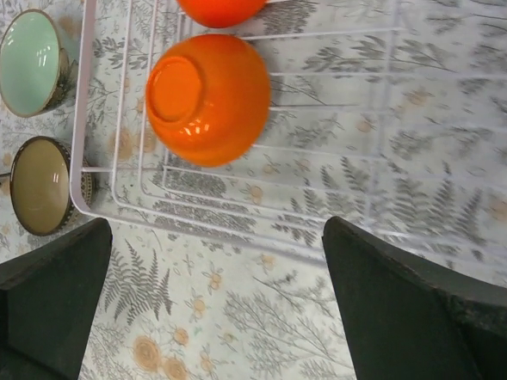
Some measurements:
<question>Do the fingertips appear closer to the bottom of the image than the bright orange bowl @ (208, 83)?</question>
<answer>Yes.</answer>
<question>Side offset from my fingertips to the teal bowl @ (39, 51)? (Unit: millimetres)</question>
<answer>Probably 218 millimetres to the left.</answer>
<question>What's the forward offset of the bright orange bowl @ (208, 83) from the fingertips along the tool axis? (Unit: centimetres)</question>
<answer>15.1 centimetres in the pointing direction.</answer>
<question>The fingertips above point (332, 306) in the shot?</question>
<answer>Yes.</answer>
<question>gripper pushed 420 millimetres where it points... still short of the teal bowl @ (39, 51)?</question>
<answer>no</answer>
